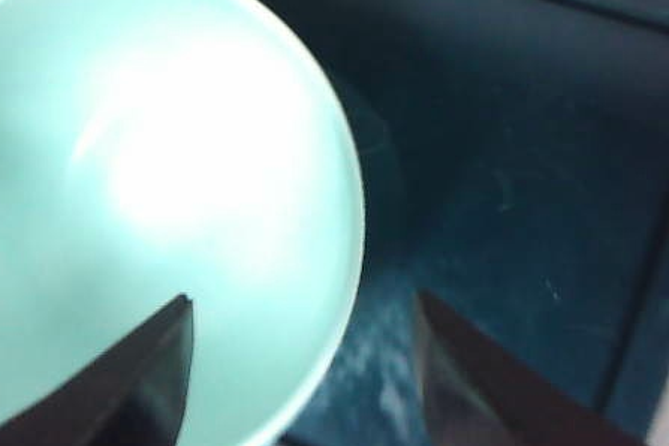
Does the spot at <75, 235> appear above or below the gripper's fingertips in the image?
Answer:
Above.
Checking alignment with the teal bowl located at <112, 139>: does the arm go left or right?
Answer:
left
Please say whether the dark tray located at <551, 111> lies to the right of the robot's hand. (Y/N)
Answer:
Y.
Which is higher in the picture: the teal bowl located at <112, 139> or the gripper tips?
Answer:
The teal bowl located at <112, 139>.
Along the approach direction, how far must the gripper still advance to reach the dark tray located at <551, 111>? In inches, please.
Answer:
3
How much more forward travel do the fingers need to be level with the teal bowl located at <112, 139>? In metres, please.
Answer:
0.09
